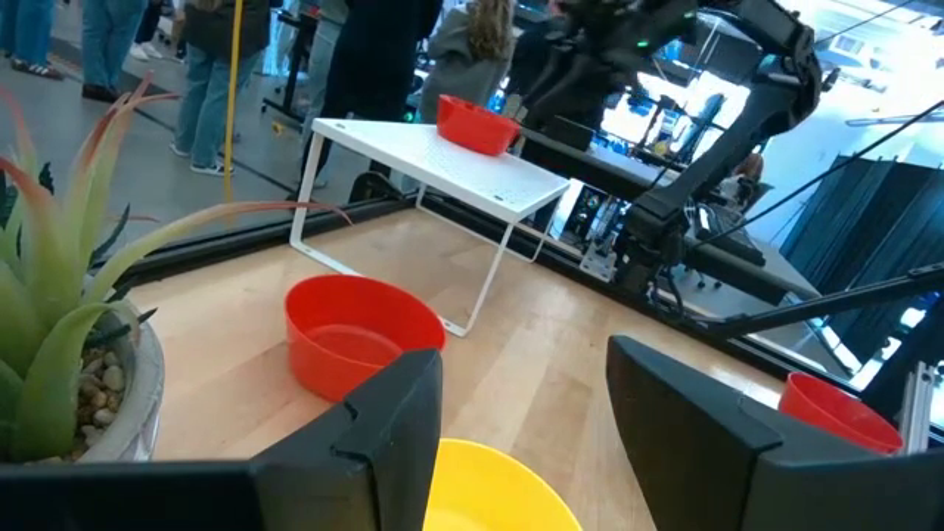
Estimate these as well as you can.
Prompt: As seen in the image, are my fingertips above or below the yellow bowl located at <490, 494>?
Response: In the image, the fingertips are above the yellow bowl located at <490, 494>.

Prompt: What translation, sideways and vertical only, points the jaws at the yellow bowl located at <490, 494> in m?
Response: You'd go 0.002 m to the left and 0.153 m down.

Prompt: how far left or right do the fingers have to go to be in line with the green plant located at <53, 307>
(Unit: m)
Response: It comes to 0.157 m to the left.

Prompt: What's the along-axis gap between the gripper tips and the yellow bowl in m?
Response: Looks like 0.110 m.

